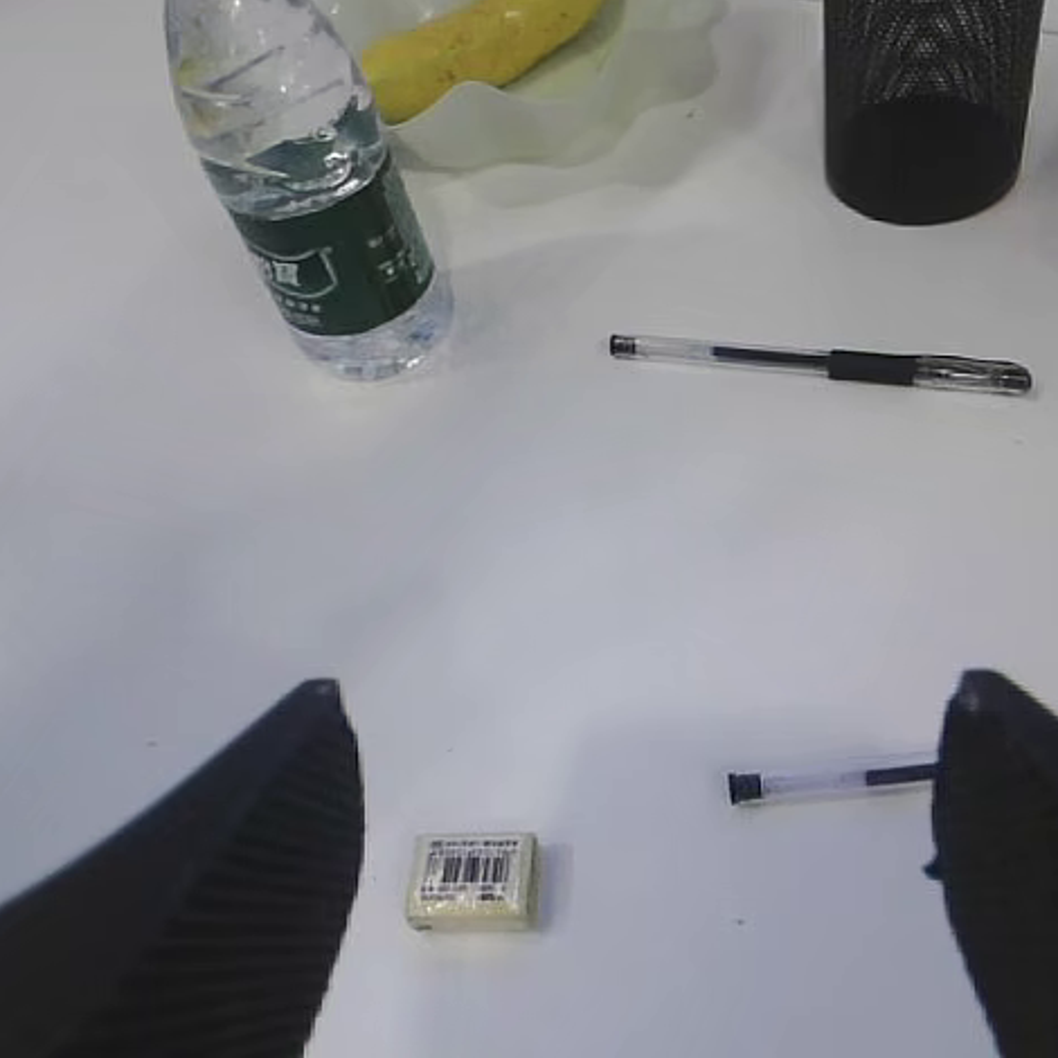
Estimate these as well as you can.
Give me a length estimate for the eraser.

Approximately 34 mm

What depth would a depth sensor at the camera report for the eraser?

Approximately 287 mm

